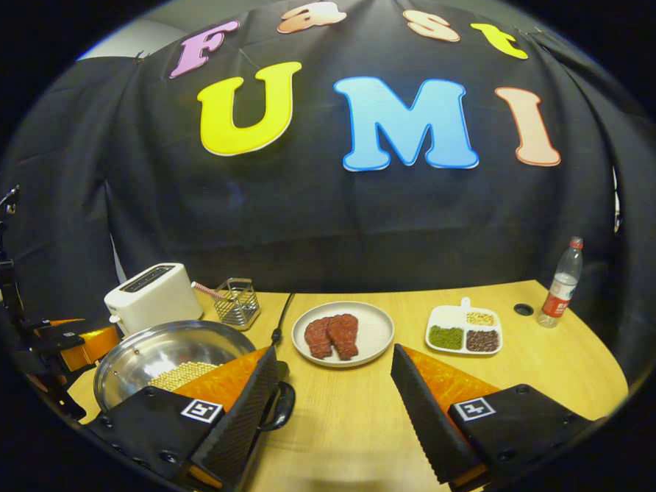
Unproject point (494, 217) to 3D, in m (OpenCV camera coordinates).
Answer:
(0.451, -0.093, 0.524)

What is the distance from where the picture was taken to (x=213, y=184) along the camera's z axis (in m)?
0.610

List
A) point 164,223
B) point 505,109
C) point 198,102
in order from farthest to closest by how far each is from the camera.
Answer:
point 164,223 → point 198,102 → point 505,109

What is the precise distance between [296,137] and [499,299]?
715 millimetres

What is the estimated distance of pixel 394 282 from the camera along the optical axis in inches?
24.62

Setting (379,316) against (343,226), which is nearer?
(379,316)

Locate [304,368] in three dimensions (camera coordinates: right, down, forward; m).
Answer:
(-0.044, 0.248, 0.372)

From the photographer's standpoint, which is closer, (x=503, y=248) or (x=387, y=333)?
(x=387, y=333)

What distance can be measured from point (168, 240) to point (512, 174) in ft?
3.565

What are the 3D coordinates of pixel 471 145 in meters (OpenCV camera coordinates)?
(0.370, -0.301, 0.480)

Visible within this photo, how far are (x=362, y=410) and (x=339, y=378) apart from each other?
0.085 metres

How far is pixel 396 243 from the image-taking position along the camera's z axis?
0.594 m

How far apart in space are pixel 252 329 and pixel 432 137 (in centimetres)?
67.3

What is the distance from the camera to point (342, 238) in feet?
2.006

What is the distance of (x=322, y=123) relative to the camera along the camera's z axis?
0.527m

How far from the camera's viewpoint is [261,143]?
548 mm

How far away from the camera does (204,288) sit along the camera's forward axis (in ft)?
1.429

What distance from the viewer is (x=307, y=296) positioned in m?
0.629

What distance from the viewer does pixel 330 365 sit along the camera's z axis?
0.358 metres

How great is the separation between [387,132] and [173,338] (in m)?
0.679

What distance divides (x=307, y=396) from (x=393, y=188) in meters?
0.537

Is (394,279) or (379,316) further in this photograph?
(394,279)

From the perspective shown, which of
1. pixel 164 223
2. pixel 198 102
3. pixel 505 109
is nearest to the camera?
pixel 505 109
